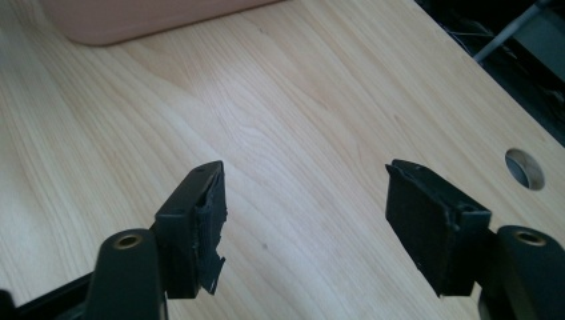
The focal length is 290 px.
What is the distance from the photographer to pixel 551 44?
1.239 m

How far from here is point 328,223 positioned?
21.8 cm

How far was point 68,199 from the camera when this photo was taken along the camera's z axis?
0.581ft

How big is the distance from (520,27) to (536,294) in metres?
1.678

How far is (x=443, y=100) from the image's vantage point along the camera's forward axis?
1.050ft

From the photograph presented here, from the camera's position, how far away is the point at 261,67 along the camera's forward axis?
26.8 centimetres

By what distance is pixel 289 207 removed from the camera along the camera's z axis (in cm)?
21.5

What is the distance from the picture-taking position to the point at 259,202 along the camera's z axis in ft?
0.690

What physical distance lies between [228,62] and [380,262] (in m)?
0.209

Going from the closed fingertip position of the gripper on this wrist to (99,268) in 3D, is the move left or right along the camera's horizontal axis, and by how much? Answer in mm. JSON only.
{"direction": "left", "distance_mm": 45}

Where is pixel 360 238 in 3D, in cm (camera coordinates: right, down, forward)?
(6.0, 6.0, 22.0)

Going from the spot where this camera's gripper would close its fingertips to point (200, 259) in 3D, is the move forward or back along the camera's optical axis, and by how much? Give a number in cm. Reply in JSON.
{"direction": "back", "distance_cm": 3.8}

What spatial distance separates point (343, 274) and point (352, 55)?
224mm

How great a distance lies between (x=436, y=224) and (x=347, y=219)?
0.154 metres

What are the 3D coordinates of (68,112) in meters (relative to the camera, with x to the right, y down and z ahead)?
(-0.149, -0.033, 0.200)

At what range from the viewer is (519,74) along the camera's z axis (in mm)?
1647

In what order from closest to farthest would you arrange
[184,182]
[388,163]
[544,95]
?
[184,182] < [388,163] < [544,95]

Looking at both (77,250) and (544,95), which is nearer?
(77,250)

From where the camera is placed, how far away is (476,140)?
30.6cm

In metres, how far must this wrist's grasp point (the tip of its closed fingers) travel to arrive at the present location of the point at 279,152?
0.122

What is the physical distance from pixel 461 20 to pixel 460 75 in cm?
171.7

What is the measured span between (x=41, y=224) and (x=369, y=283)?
213 millimetres

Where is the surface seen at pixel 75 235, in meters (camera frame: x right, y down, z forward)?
(-0.122, 0.045, 0.170)

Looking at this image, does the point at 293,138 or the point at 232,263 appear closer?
the point at 232,263

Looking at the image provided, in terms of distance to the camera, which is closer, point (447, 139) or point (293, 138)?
point (293, 138)

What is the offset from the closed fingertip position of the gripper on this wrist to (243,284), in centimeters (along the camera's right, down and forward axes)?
(-3.3, 7.3, 7.1)

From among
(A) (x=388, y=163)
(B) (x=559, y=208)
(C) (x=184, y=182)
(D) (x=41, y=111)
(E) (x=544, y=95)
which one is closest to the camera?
(C) (x=184, y=182)
